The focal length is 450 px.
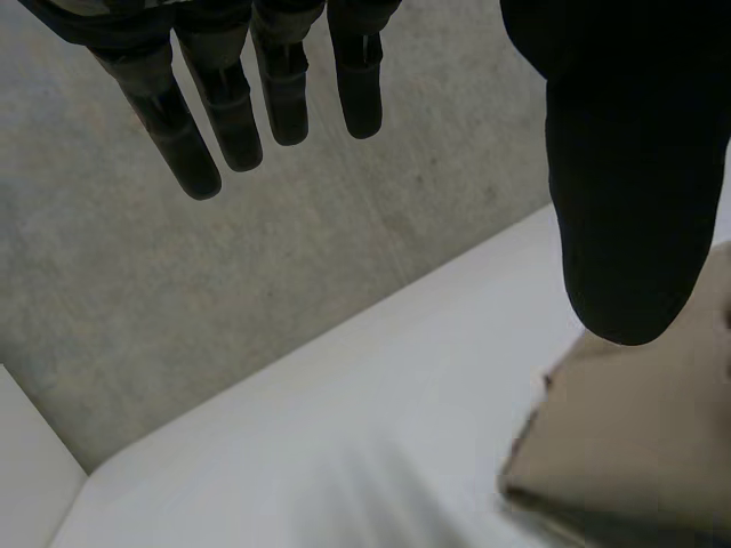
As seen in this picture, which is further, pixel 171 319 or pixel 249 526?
pixel 171 319

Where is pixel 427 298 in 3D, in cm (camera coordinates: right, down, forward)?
(9.3, 3.2, 68.2)

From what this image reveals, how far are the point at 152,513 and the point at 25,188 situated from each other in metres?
0.459

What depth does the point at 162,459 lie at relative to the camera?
0.571 m

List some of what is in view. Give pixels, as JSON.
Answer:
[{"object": "shorts", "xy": [640, 457]}]

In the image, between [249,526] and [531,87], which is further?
[531,87]

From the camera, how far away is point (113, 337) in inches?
25.75

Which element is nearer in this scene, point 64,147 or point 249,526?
point 249,526

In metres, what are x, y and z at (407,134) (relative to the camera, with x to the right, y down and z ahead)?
(0.067, -0.238, 0.741)

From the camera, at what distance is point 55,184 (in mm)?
611

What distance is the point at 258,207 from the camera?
689 mm

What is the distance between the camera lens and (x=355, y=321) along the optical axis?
2.375ft

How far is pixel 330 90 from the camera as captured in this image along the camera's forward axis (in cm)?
69.7

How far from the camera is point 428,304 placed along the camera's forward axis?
25.83 inches

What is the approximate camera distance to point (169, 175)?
649 mm

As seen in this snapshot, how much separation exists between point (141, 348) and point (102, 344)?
5.3 cm

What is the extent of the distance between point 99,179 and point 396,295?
474 mm

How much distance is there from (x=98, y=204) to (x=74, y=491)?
39.3 cm
